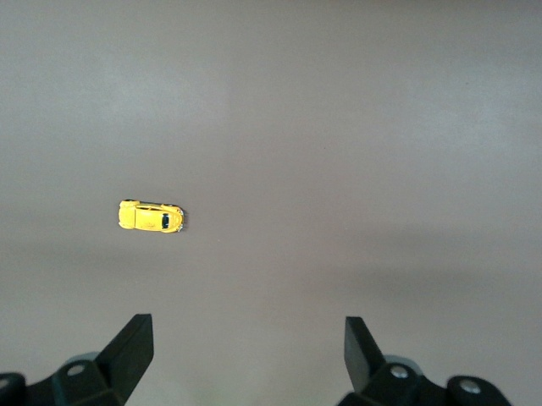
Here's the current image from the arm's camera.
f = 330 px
State whether the car appears left or right of the gripper. Tell me briefly.
Answer: left
Along the direction of approach, how far does the car lie ahead of the tips? A rough figure will do. Answer in a sentence.
Answer: That'd be 14 in.
